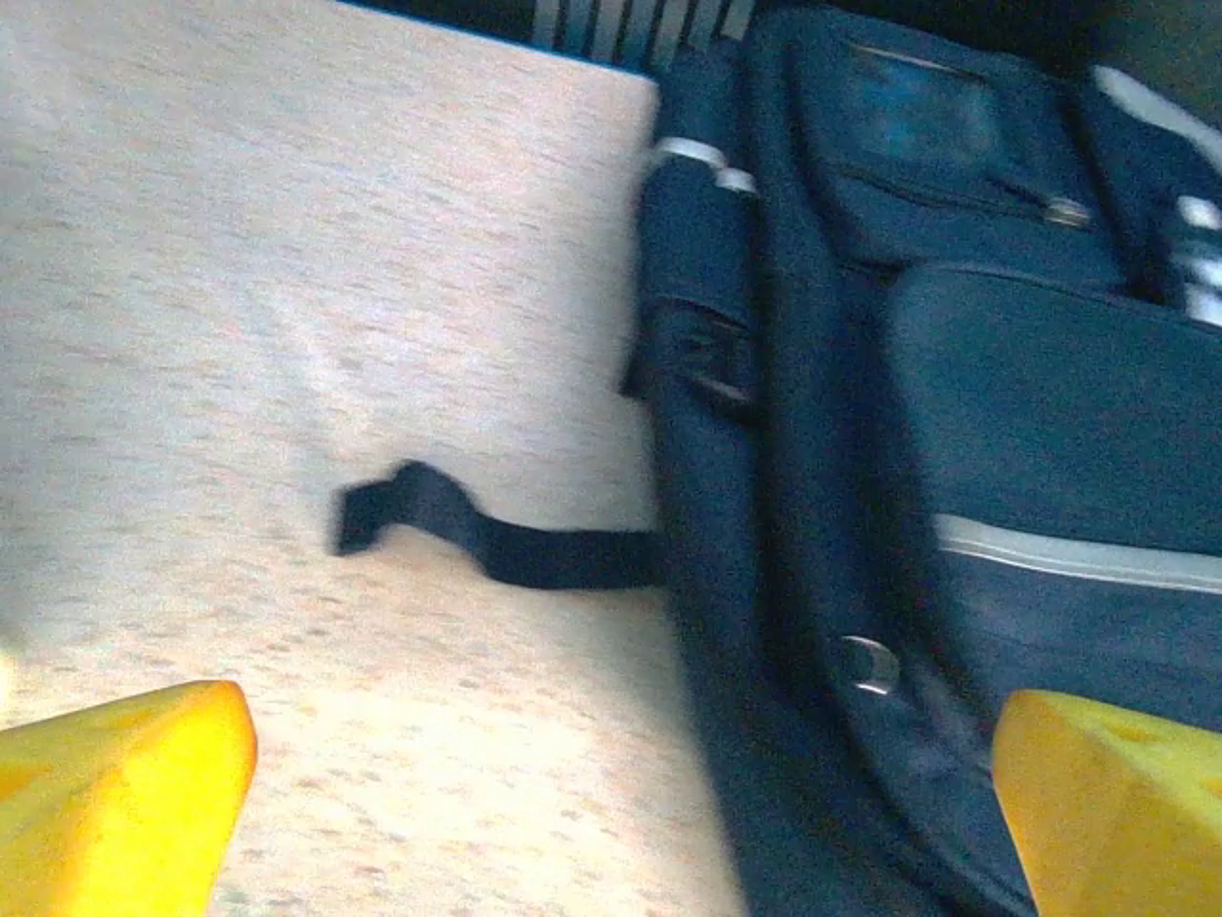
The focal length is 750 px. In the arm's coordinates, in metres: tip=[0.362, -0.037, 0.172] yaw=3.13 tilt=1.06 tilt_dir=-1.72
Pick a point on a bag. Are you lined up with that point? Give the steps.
Bag: pixel (940, 449)
Where the gripper would land if lowered straight down: (499, 845)
Offset right in the picture ≈ 0.095 m
Offset up in the picture ≈ 0.085 m
Picture right, in the arm's axes = (cos(yaw), sin(yaw)) = (cos(3.13), sin(3.13)) = (-1.000, 0.012)
Picture up, in the arm's axes = (-sin(yaw), cos(yaw)) = (-0.012, -1.000)
Move = offset right × picture right + offset up × picture up = 0.095 × (-1.000, 0.012) + 0.085 × (-0.012, -1.000) = (-0.096, -0.084) m
New position = tip + move = (0.362, -0.037) + (-0.096, -0.084) = (0.266, -0.121) m
Length of the move = √((-0.096)² + (-0.084)²) = 0.128 m
Lined up (within 0.02 m)? 0.128 ≥ 0.02, so no
